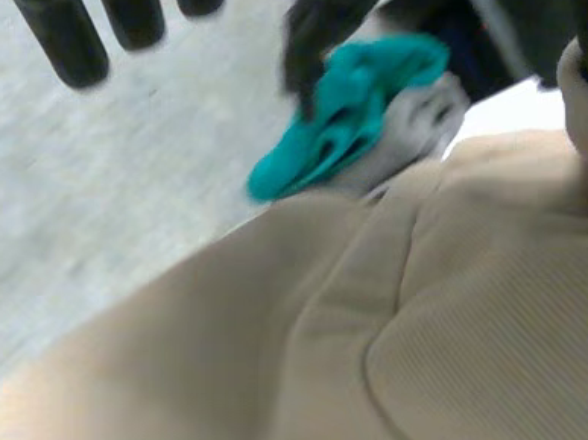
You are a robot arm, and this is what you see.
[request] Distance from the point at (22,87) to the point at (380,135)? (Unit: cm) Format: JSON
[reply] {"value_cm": 50.4}
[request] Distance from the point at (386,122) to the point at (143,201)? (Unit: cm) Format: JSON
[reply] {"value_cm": 43.9}
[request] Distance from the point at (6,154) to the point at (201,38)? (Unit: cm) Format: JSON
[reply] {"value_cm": 45.8}
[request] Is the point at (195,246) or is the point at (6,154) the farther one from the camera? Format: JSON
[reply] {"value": "point at (195,246)"}
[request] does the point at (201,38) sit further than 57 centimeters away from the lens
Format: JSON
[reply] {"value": true}
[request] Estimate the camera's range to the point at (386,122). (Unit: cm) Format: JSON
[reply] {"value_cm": 55.2}
